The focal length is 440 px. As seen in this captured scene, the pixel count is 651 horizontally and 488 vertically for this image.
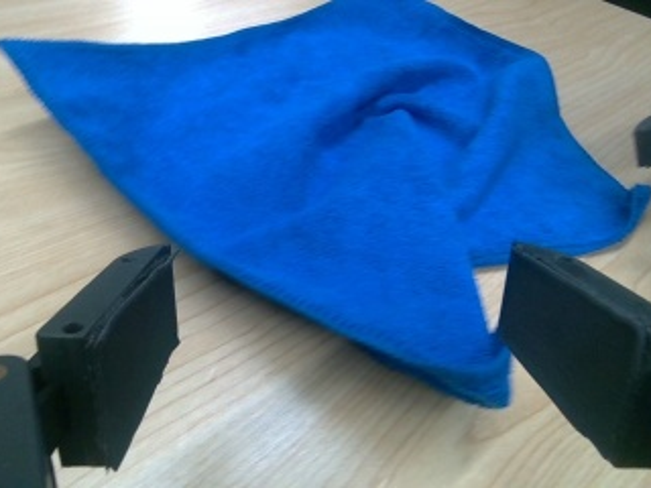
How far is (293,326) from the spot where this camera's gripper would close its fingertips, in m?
0.059

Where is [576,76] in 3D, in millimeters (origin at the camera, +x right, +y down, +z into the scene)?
(184, -124, 338)

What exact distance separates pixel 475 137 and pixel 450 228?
3.63 inches

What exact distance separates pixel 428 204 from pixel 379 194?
0.022 m

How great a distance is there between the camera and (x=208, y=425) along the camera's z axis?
0.139m

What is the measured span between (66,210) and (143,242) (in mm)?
41

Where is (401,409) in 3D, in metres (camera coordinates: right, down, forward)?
(0.026, 0.056, 0.152)

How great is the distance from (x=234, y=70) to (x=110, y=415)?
0.256 m

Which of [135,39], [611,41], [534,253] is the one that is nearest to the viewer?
[534,253]

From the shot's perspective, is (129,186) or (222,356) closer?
(222,356)

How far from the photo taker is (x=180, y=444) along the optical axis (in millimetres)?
134

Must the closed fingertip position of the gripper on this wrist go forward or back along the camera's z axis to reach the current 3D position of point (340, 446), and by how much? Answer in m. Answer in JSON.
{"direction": "forward", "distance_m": 0.027}

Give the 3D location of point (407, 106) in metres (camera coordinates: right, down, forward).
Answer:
(0.047, -0.080, 0.261)

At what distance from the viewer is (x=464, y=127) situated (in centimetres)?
25.6

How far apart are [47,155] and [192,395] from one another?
0.149m

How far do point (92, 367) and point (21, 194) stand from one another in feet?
0.566

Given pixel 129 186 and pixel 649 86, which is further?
pixel 649 86

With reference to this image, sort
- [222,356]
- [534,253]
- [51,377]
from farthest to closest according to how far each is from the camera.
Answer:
[222,356] → [534,253] → [51,377]

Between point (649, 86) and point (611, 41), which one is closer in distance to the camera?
point (649, 86)

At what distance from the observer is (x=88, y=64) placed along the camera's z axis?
22.3 cm

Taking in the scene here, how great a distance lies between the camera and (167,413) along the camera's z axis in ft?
0.455

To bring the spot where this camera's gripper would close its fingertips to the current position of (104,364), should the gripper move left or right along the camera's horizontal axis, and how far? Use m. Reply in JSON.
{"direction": "left", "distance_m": 0.033}

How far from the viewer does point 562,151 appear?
25.8 cm

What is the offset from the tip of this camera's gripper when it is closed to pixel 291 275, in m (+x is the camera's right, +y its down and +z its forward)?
(-0.014, 0.005, 0.060)

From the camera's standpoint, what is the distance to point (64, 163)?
208 millimetres

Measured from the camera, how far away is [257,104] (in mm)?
257

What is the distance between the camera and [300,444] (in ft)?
0.457
